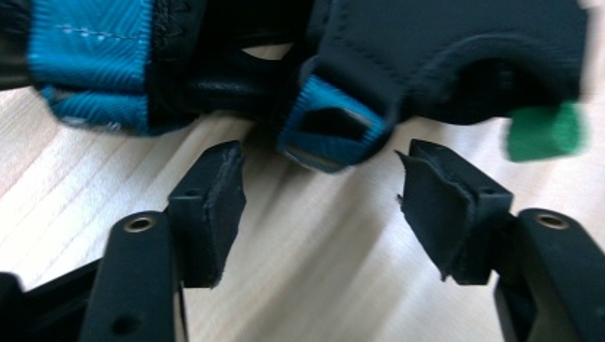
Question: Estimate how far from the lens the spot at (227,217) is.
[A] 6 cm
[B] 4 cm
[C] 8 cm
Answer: [C]

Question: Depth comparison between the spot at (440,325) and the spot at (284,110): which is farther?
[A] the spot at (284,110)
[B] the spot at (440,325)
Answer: [B]

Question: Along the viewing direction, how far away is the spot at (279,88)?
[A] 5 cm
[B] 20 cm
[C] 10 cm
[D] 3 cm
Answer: [C]

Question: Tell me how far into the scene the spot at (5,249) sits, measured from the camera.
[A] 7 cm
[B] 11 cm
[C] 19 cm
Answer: [B]

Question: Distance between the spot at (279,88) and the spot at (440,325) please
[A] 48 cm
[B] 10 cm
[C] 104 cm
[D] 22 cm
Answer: [B]

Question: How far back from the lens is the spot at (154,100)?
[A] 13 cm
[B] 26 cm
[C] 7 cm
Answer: [C]

